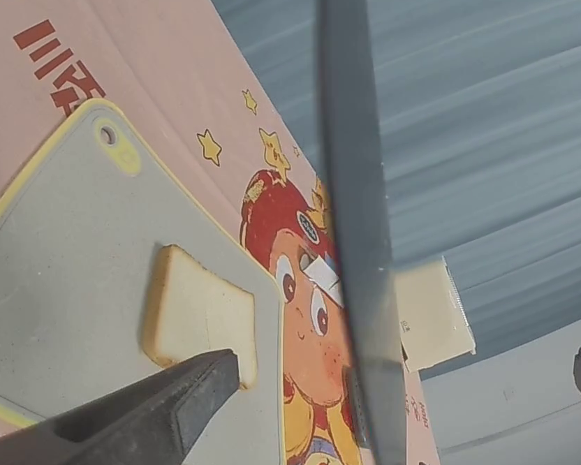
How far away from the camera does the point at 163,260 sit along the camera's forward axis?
24.8cm

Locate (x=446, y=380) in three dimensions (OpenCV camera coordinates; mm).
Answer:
(1223, 1269, 2752)

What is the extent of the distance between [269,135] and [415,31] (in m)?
0.688

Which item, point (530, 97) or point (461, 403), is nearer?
point (530, 97)

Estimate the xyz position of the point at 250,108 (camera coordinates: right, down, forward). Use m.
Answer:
(-0.060, -0.167, 0.490)

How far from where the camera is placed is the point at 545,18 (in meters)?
0.808

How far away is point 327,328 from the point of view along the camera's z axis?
0.479 metres

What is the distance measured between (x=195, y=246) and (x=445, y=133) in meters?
1.111

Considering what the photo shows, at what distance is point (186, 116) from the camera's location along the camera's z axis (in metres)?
0.341

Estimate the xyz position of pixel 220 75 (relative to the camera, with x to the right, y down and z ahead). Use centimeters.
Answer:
(-9.4, -19.0, 43.2)

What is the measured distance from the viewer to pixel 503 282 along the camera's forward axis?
184.1 centimetres

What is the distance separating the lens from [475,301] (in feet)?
6.475

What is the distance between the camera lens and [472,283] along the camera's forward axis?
183.2 cm

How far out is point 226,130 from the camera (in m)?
0.410

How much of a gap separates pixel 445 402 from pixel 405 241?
1.881 m

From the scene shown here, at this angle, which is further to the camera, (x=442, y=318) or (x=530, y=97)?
(x=530, y=97)

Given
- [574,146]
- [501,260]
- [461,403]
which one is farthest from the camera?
[461,403]

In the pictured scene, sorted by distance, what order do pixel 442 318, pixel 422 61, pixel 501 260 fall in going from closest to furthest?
pixel 442 318
pixel 422 61
pixel 501 260

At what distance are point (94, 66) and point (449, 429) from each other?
123.64 inches

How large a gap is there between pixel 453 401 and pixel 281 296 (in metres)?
2.892

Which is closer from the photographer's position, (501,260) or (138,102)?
(138,102)

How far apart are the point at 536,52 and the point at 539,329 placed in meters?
2.309

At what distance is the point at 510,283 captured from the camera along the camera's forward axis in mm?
1852
